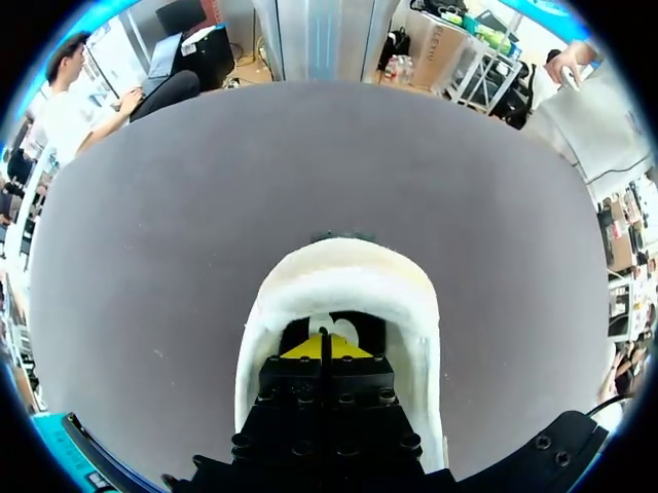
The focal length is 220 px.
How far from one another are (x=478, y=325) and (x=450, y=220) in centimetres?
10.2

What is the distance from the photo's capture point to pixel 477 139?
0.22m

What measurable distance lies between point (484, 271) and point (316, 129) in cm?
22.2

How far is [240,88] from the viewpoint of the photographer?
228mm

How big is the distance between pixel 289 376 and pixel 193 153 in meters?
0.24

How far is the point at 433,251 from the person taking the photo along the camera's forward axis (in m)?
0.17

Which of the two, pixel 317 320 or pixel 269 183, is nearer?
pixel 317 320

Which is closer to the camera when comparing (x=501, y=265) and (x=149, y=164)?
(x=501, y=265)

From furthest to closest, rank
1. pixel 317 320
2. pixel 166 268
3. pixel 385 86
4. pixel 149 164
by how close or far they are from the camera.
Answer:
pixel 385 86
pixel 149 164
pixel 166 268
pixel 317 320

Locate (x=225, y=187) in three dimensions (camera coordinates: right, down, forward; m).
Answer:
(-0.095, -0.060, 0.183)

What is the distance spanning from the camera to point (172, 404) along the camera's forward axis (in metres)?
0.13

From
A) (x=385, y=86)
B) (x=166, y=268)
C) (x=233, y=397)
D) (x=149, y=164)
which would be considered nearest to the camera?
(x=233, y=397)

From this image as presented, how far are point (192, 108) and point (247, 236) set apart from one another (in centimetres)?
24.0

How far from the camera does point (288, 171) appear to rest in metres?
0.19

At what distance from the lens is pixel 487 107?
1.19 meters

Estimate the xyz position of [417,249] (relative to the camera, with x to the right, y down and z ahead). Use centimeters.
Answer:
(7.6, -0.2, 17.2)

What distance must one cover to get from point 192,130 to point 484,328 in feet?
1.28

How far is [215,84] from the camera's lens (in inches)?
50.26

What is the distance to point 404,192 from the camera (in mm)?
186

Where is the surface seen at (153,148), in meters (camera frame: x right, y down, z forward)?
(-0.236, -0.141, 0.200)

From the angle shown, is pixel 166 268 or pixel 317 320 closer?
pixel 317 320

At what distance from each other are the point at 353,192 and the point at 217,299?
0.14m

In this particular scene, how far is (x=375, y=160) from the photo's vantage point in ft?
0.64
